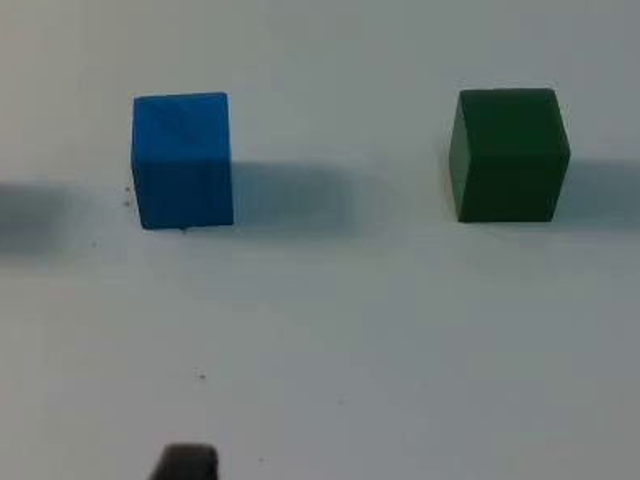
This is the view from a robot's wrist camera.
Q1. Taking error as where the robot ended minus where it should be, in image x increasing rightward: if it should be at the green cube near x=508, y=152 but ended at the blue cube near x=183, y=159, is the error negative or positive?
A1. negative

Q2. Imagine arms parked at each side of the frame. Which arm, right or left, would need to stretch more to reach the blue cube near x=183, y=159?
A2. right

